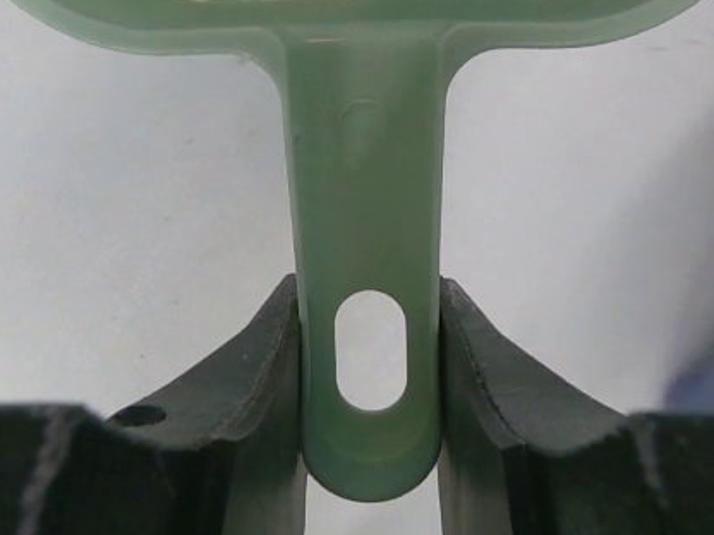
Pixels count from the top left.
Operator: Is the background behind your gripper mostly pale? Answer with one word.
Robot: Yes
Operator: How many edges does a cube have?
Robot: Twelve edges
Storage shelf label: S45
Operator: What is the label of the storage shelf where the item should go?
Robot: S45
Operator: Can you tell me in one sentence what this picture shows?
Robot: A smooth green object with a rounded end sits between two dark gripper fingers.
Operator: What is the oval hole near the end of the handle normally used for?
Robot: It is normally used for hanging the item on a hook.
Operator: is the point at <584, 311> further away than 0.81 m from cam
Reply YES or NO.
Robot: NO
